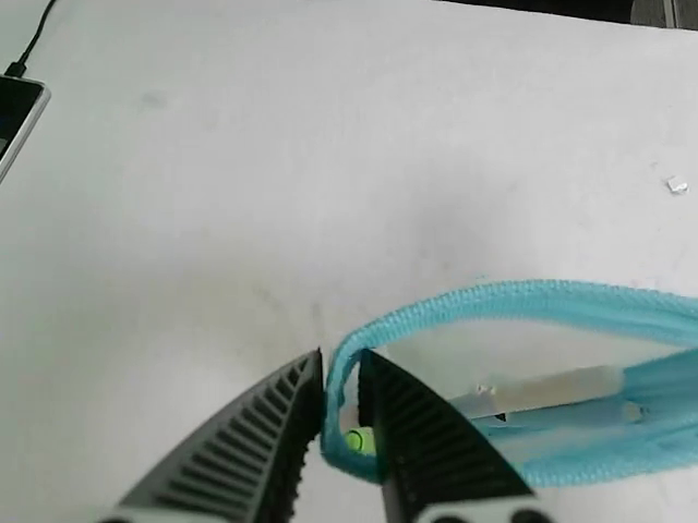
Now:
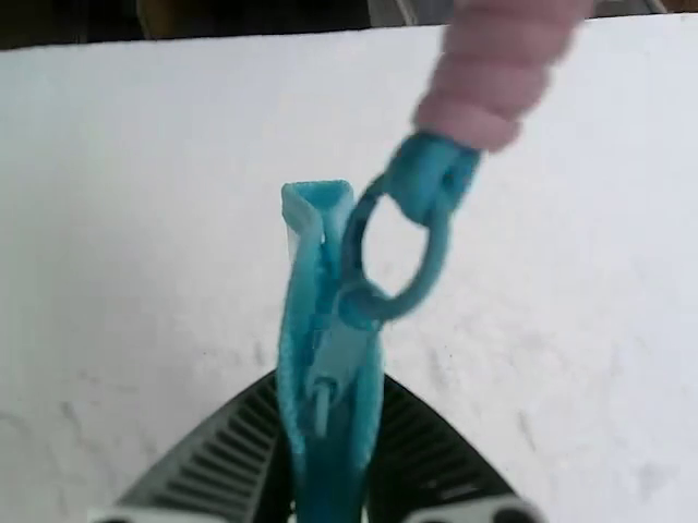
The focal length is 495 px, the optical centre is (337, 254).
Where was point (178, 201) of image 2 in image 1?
[430, 146]
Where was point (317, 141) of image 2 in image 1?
[589, 128]
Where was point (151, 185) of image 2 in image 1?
[410, 123]
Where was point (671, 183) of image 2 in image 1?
out of view
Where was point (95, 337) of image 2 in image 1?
[322, 250]
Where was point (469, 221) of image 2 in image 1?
out of view
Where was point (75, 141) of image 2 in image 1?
[354, 57]
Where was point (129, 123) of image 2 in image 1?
[407, 54]
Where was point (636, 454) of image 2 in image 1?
out of view
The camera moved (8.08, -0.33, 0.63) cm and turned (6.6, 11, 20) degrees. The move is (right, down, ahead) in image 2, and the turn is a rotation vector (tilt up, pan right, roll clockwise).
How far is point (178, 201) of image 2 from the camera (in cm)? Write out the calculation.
In image 1: (430, 146)
Lens distortion: small
With the camera's turn undone = (430, 146) rotated by (-6.6, -11, -20) degrees = (303, 196)
Disparity in x = 303 − 178 = 125 px
Pixels from centre = 303 − 337 = -34 px
Depth = (focal length × move right − pixels from centre × move ahead) ÷ disparity = (495 × 8.08 − (-34) × 0.63) ÷ 125 = (3999.6 − (-21.42)) ÷ 125 = 4021.02 ÷ 125 = 32.2 cm
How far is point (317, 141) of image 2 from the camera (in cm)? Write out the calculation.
In image 1: (589, 128)
Lens distortion: small
With the camera's turn undone = (589, 128) rotated by (-6.6, -11, -20) degrees = (433, 137)
Disparity in x = 433 − 317 = 116 px
Pixels from centre = 433 − 337 = 96 px
Depth = (focal length × move right − pixels from centre × move ahead) ÷ disparity = (495 × 8.08 − 96 × 0.63) ÷ 116 = (3999.6 − 60.48) ÷ 116 = 3939.12 ÷ 116 = 34.0 cm
